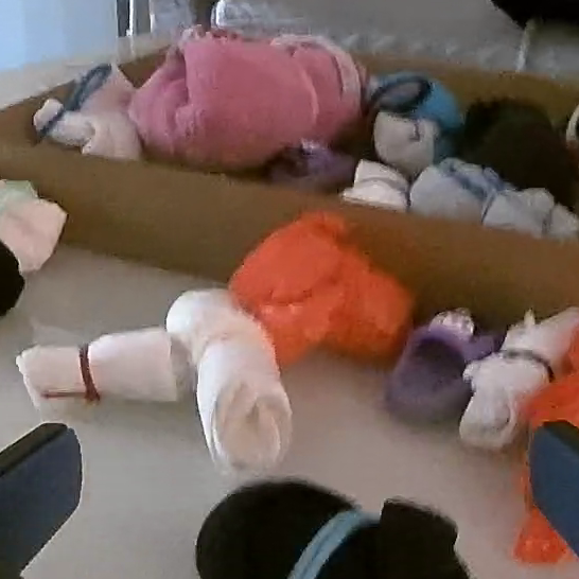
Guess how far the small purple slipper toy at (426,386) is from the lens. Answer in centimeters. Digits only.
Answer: 23.2
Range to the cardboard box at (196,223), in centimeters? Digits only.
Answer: 30.2
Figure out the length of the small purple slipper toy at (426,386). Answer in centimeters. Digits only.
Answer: 3.8
